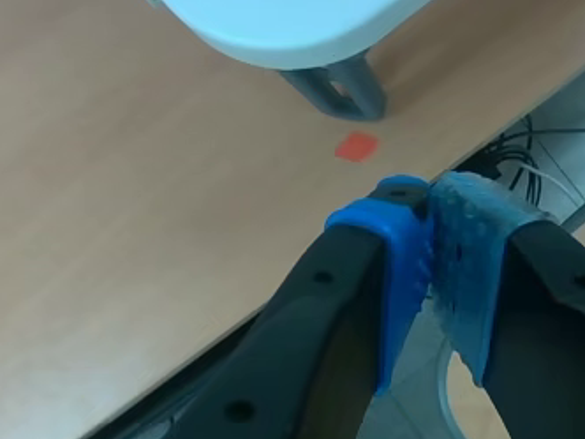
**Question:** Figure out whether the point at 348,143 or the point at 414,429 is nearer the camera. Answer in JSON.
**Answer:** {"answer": "point at 348,143"}

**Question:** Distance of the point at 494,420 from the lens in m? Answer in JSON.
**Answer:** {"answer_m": 0.418}

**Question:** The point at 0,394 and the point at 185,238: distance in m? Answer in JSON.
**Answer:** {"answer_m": 0.175}

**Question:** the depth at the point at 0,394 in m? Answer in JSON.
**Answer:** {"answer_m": 0.523}

